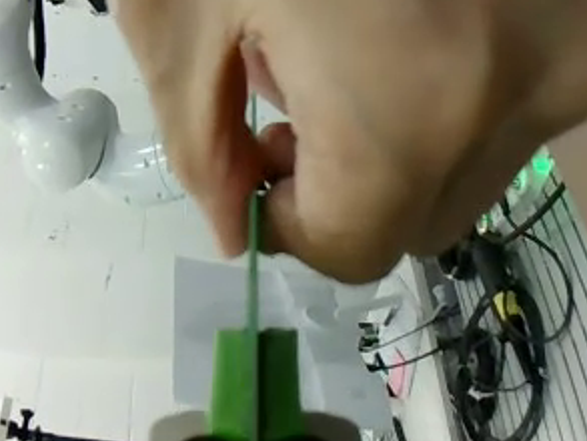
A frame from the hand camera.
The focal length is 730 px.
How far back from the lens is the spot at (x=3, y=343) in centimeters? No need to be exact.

276 cm

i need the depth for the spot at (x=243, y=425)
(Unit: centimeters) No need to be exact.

12 cm

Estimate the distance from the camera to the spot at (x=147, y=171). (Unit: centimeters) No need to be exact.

97 cm

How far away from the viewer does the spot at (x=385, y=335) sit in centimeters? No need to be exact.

144 cm

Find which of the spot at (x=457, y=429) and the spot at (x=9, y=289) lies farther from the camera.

The spot at (x=9, y=289)

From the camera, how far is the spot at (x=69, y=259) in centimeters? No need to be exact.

308 cm

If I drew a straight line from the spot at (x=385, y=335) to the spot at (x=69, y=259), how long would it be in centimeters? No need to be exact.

202 cm

